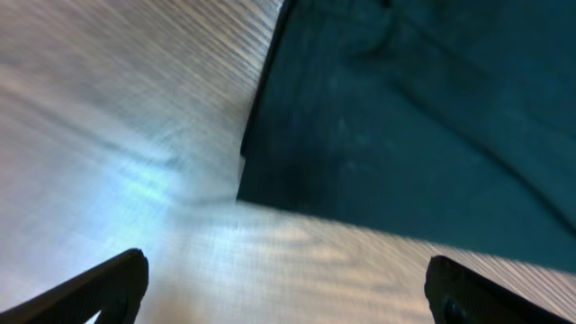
Query: Point the gripper at the black fabric near (x=410, y=134): going by the camera picture, up or down?
Result: up
Query: The black fabric near (x=410, y=134): left or right of the hand?
Result: right
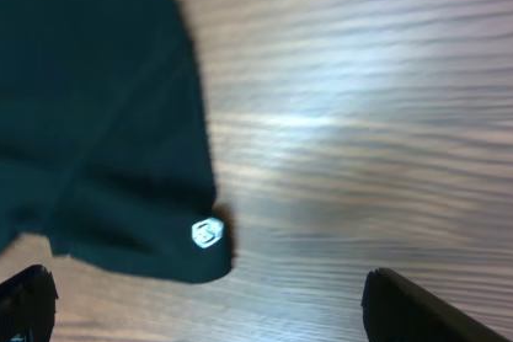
Query: The black fabric near (x=10, y=107): left or right of the hand?
Result: left
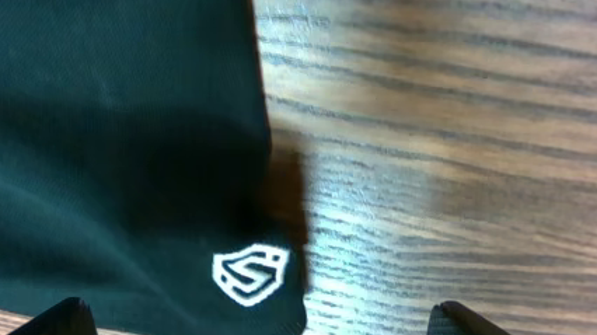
Query: The black fabric near (x=44, y=132): left or right of the hand?
Result: left
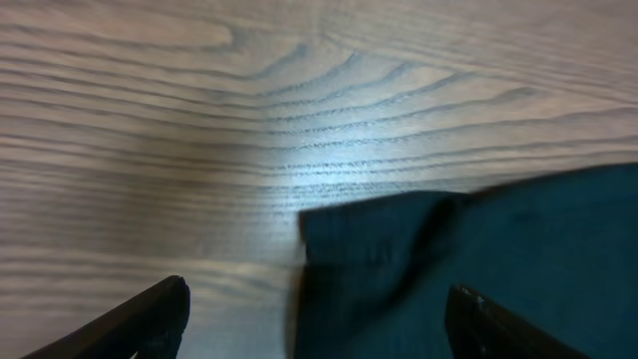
Query: The black fabric near (x=532, y=239): left or right of the hand?
Result: right
